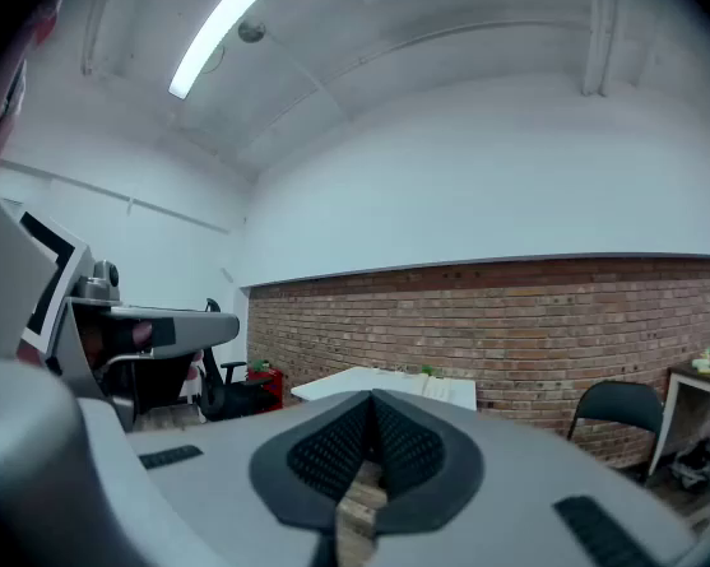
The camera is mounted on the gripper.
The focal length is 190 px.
camera-to-spot at pixel column 302, row 373 distance (centimetres): 159.7
deeper of the spot at pixel column 286, row 277 and the spot at pixel column 464, row 177: spot at pixel column 286, row 277
more distant of the spot at pixel column 507, row 166 / the spot at pixel column 320, row 199: spot at pixel column 320, row 199
depth of the spot at pixel column 435, row 305 (centimetres): 109.4
